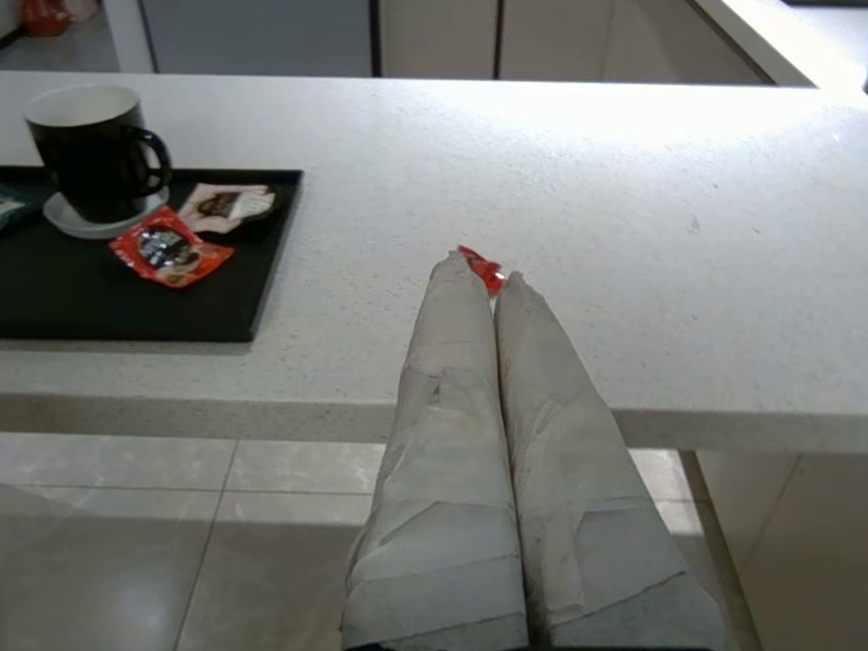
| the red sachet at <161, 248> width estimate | 7 centimeters |
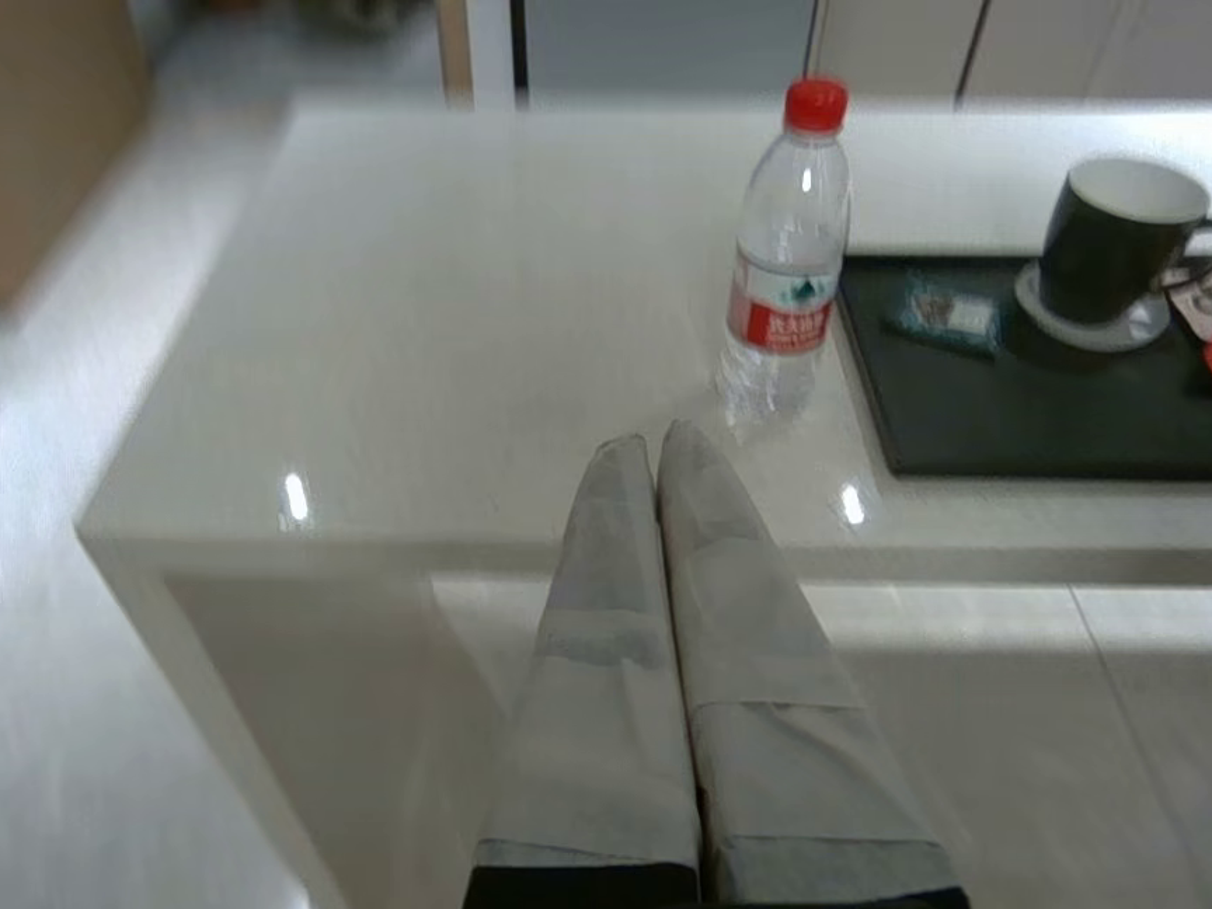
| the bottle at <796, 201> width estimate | 6 centimeters |
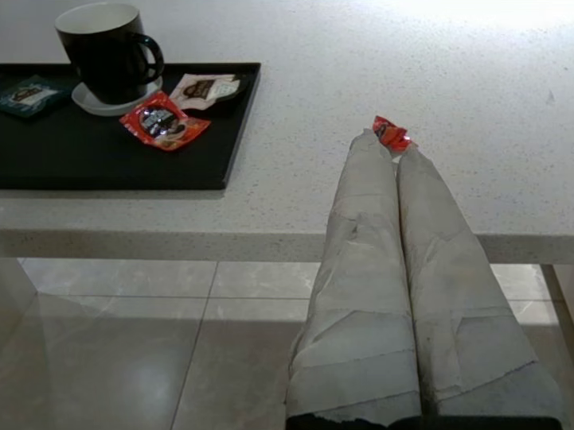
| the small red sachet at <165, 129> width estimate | 7 centimeters |
